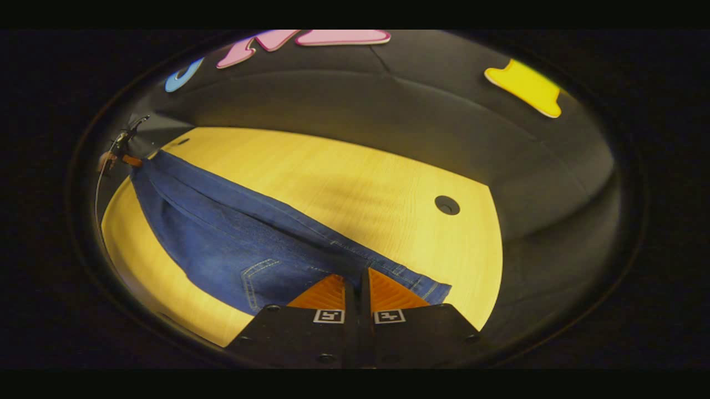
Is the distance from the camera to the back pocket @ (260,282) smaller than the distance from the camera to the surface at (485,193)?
yes
